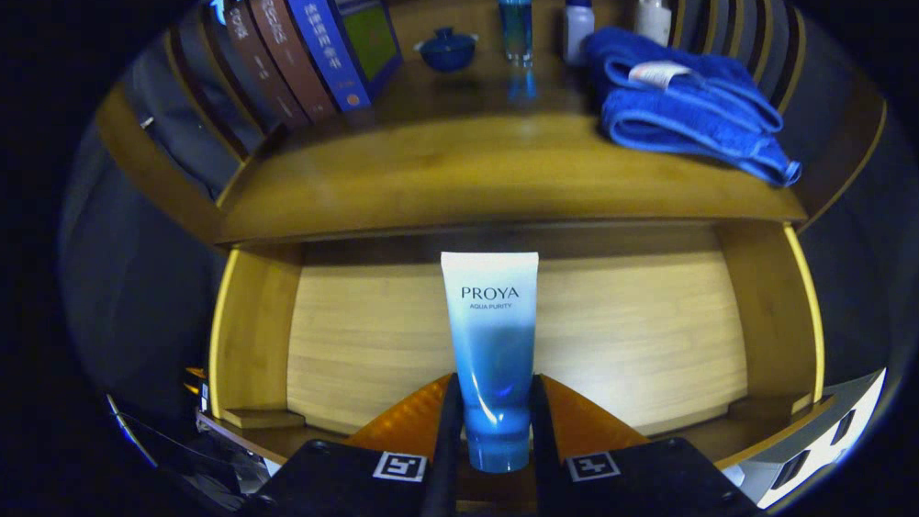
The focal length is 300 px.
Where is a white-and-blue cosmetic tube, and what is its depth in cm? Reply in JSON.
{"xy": [489, 352], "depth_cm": 12.1}
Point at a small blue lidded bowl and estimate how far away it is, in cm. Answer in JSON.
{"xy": [448, 48], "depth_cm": 23.4}
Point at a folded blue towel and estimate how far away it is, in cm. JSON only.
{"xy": [685, 99], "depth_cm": 14.5}
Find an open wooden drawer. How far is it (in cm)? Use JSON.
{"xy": [254, 333], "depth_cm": 21.3}
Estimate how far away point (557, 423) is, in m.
0.089
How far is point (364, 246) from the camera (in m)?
0.313
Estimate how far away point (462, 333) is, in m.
0.121
